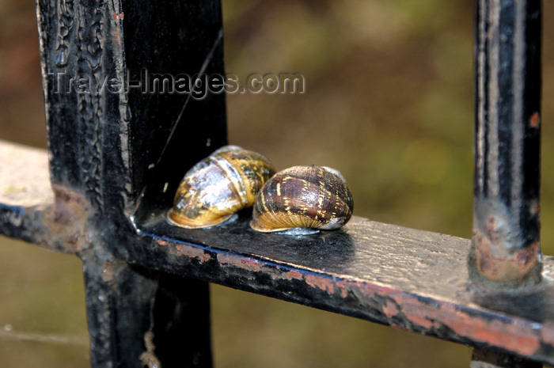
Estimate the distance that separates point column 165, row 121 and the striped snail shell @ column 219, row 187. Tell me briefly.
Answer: ~2.2 cm
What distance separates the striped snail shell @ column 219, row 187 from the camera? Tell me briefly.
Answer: Depth: 25.5 cm.
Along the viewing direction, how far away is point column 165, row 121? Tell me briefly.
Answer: Maybe 25.1 cm.
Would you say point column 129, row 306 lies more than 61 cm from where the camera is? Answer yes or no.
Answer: No
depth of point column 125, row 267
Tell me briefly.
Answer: Estimated at 25.4 cm.
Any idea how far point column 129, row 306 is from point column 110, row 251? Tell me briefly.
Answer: Around 1.7 cm, point to point.
